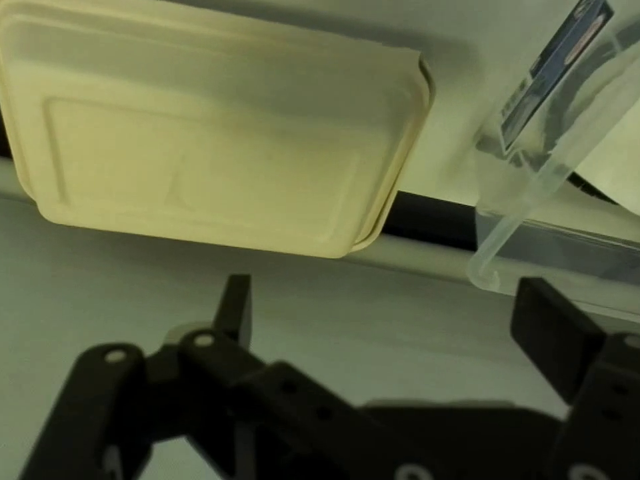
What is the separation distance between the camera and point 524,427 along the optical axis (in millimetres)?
92

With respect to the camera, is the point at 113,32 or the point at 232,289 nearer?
the point at 232,289

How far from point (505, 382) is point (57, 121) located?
36.9cm

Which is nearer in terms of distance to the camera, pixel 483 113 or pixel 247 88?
pixel 247 88

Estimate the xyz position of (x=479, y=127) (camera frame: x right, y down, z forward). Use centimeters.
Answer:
(11.0, -7.8, 34.7)

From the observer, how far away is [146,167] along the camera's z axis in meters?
0.264

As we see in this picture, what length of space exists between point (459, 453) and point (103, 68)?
0.735 ft

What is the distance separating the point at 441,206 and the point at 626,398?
0.317 meters

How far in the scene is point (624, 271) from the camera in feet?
1.449

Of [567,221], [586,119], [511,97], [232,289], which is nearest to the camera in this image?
[232,289]

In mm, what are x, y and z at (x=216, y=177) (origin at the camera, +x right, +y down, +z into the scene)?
(-59, -36, 273)

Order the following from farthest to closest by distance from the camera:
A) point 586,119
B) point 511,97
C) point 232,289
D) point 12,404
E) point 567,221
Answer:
point 567,221, point 511,97, point 12,404, point 586,119, point 232,289

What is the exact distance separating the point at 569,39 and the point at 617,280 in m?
0.256

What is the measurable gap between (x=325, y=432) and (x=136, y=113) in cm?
20.8

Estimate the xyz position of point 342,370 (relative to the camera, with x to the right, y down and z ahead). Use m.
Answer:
(0.016, 0.098, 0.368)

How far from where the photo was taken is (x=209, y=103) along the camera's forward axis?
23.8 cm

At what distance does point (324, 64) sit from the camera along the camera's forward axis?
0.835 ft

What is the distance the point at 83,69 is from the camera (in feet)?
0.736

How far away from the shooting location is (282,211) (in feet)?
0.964

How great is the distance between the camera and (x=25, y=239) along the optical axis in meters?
0.354

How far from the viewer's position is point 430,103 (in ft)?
0.910

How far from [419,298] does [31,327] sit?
304 mm

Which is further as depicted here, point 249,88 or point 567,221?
point 567,221
